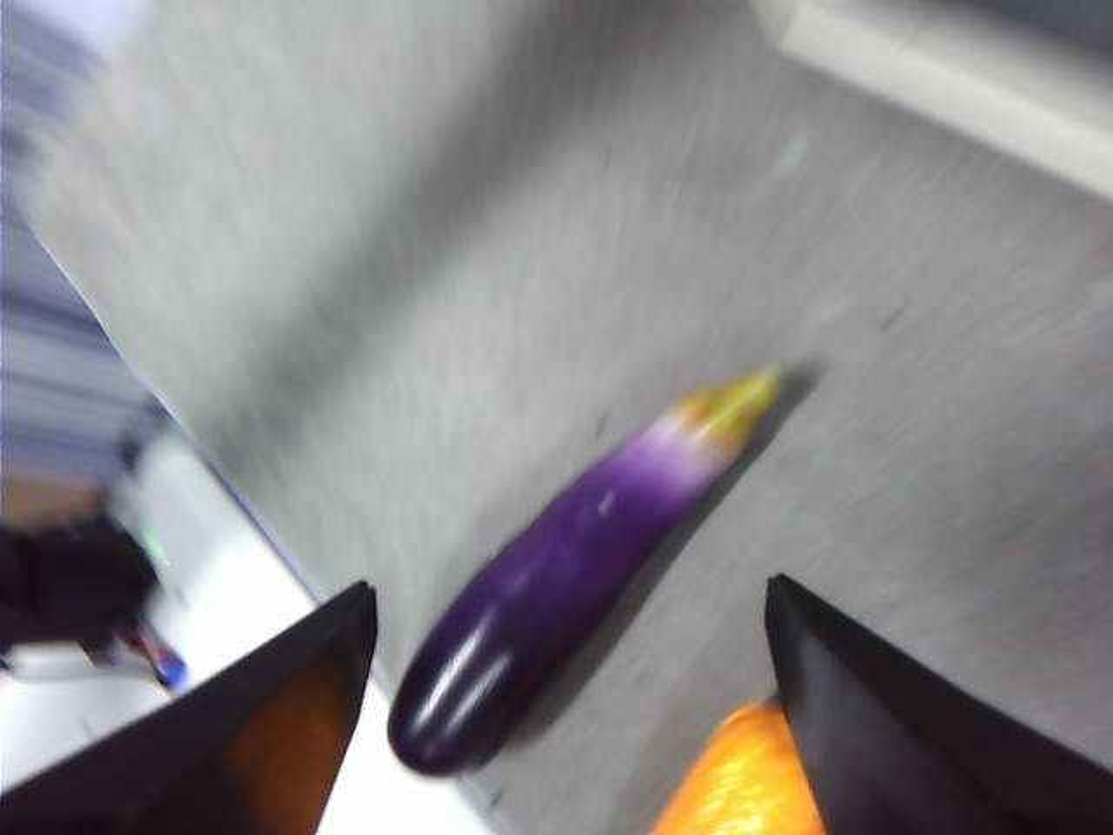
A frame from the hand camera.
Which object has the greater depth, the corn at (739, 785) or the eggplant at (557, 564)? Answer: eggplant
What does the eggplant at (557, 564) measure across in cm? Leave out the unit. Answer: 4.3
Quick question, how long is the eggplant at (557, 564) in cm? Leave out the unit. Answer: 18.6
